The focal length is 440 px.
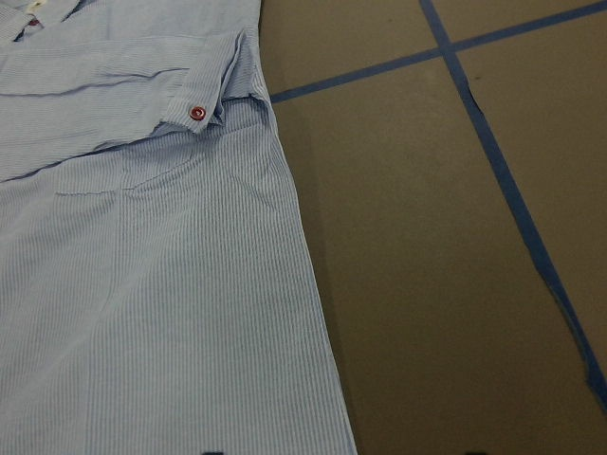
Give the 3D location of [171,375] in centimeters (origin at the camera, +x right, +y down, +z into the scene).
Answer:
(-8.2, 9.3, 27.1)

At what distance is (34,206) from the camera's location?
13.66 inches

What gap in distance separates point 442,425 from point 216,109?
27.5cm

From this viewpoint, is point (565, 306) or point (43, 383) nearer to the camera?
point (565, 306)

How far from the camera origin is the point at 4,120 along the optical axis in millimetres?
408

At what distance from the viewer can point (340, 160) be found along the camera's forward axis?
32.0cm

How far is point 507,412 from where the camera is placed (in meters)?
0.23

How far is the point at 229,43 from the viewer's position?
387mm

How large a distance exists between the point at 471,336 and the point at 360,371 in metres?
0.07

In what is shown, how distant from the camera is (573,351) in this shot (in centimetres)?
23.2

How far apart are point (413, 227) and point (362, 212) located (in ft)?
0.12

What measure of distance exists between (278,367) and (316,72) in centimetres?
23.9

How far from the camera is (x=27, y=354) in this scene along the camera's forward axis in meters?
0.30

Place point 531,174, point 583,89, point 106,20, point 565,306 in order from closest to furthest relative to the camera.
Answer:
point 565,306 → point 531,174 → point 583,89 → point 106,20

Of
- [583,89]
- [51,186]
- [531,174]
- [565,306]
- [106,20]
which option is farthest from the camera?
[106,20]

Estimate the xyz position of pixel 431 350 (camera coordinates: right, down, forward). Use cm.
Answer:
(7.1, 7.0, 24.7)

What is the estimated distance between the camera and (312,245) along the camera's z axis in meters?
0.29

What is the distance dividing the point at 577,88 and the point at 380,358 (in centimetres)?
23.3

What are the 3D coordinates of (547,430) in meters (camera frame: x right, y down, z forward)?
(0.121, 0.102, 0.218)

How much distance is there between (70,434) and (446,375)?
0.23 m

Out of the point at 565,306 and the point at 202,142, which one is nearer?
the point at 565,306

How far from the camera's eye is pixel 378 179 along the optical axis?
30.6cm

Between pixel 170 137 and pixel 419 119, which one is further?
pixel 170 137
